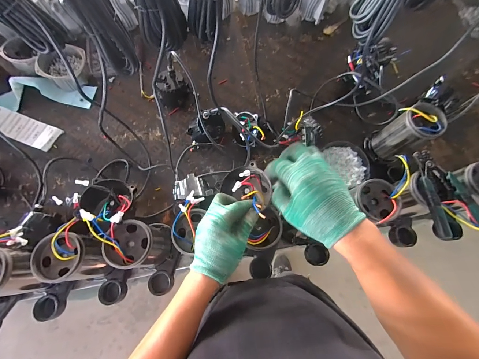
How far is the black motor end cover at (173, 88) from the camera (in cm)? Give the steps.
Opposite edges: (171, 67), (171, 109)
Physical size ≈ 13.3 cm
Size in the image = 109 − 67 = 42 px
Focal length ≈ 230 px
Depth = focal length × physical size / size in the image = 230 × 13.3 / 42 = 72.8 cm
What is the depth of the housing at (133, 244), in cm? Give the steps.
Opposite edges: (101, 245), (173, 245)
Physical size ≈ 16.1 cm
Size in the image = 173 − 101 = 72 px
Depth = focal length × physical size / size in the image = 230 × 16.1 / 72 = 51.4 cm
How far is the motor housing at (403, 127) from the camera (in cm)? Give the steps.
Opposite edges: (375, 154), (441, 110)
Physical size ≈ 21.5 cm
Size in the image = √((441 − 375)² + (154 − 110)²) = 79 px
Depth = focal length × physical size / size in the image = 230 × 21.5 / 79 = 62.6 cm
